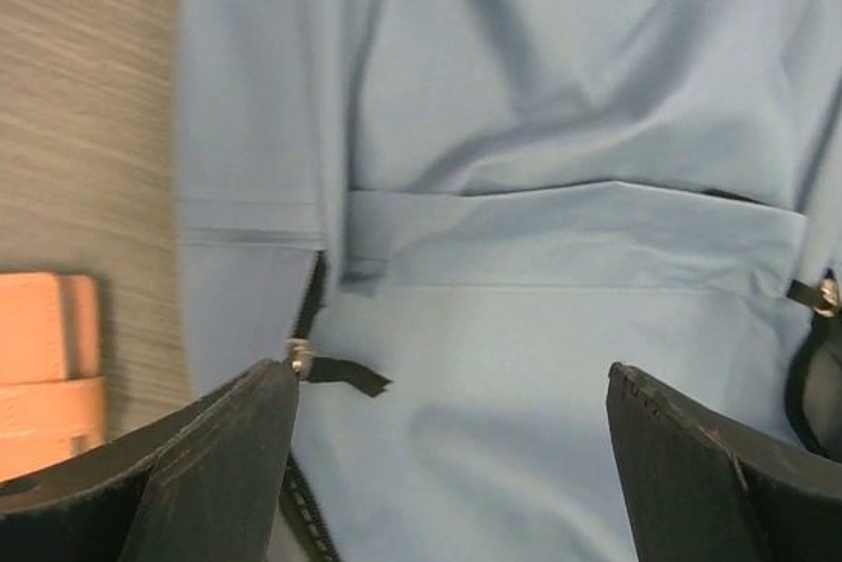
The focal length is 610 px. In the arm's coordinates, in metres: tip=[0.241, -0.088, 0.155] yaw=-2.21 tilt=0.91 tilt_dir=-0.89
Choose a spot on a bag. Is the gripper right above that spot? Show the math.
Bag: at (556, 237)
Spot straight below the gripper: (372, 342)
Offset right in the image ≈ 0.072 m
Offset up in the image ≈ 0.044 m
Image right, in the arm's axes = (cos(yaw), sin(yaw)) = (cos(-2.21), sin(-2.21)) = (-0.597, -0.803)
Image up, in the arm's axes = (-sin(yaw), cos(yaw)) = (0.803, -0.597)
Move = offset right × image right + offset up × image up = 0.072 × (-0.597, -0.803) + 0.044 × (0.803, -0.597) = (-0.008, -0.084) m
Target = tip + move = (0.241, -0.088) + (-0.008, -0.084) = (0.233, -0.172) m
Length of the move = √((-0.008)² + (-0.084)²) = 0.084 m
Lined up (within 0.02 m)? 0.084 ≥ 0.02, so no
